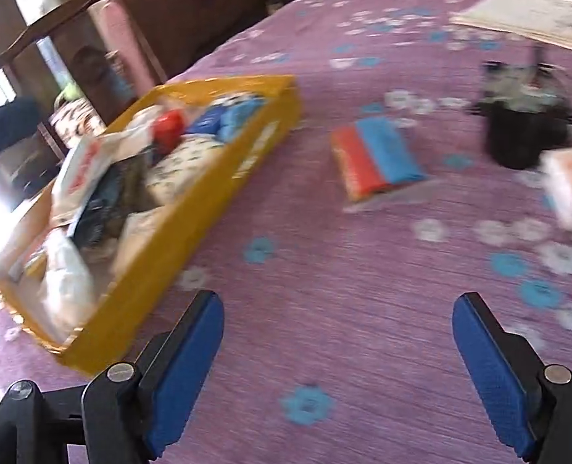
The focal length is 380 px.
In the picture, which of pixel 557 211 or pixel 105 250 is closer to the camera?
pixel 557 211

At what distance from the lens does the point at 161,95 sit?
1.523 feet

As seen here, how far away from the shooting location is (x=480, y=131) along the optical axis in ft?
0.863

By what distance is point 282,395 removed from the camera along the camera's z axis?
7.32 inches

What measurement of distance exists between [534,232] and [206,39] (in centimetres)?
156.4

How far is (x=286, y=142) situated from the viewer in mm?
340

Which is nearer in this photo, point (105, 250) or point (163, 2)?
point (105, 250)

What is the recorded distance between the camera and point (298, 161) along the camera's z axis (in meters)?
0.315

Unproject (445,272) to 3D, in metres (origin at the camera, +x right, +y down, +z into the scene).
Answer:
(0.089, 0.024, 0.200)

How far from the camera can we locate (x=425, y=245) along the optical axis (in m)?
0.217

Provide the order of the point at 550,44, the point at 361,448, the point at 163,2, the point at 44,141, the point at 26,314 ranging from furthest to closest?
the point at 44,141
the point at 163,2
the point at 550,44
the point at 26,314
the point at 361,448

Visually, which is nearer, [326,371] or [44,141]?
[326,371]

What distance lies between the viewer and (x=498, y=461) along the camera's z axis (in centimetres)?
12.5

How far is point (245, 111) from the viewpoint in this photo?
31.9 centimetres

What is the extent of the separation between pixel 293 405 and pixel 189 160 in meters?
0.224

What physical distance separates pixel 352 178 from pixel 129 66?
1446mm

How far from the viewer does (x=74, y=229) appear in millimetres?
285

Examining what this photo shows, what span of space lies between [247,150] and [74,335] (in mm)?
195

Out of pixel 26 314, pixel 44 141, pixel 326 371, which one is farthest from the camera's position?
pixel 44 141

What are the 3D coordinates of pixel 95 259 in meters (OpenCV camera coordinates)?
(-0.158, 0.025, 0.285)

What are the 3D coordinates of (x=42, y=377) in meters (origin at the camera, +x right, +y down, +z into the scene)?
(-0.196, 0.118, 0.240)

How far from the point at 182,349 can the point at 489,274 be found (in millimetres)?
169

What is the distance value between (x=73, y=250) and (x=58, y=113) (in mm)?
2660
